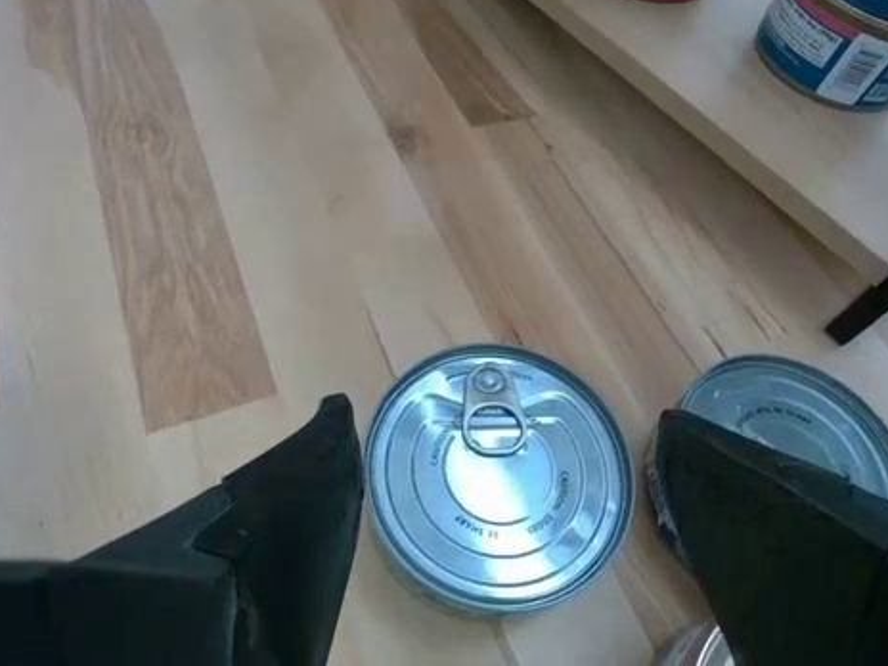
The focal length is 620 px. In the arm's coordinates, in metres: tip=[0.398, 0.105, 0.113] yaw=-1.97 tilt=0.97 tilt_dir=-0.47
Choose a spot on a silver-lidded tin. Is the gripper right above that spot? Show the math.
Silver-lidded tin: at (500, 481)
Going straight down, the gripper lands at: (468, 556)
Gap right in the image ≈ 0.010 m
Gap up in the image ≈ 0.023 m
Image right, in the arm's axes = (cos(yaw), sin(yaw)) = (cos(-1.97), sin(-1.97)) = (-0.389, -0.921)
Image up, in the arm's axes = (-sin(yaw), cos(yaw)) = (0.921, -0.389)
Move = gap right · image right + gap up · image up = 0.010 · (-0.389, -0.921) + 0.023 · (0.921, -0.389) = (0.017, -0.018) m
Goal = tip + move = (0.398, 0.105) + (0.017, -0.018) = (0.415, 0.087) m
Distance to move = √(0.017² + (-0.018)²) = 0.025 m
Lined up (within 0.02 m)? 0.025 ≥ 0.02, so no
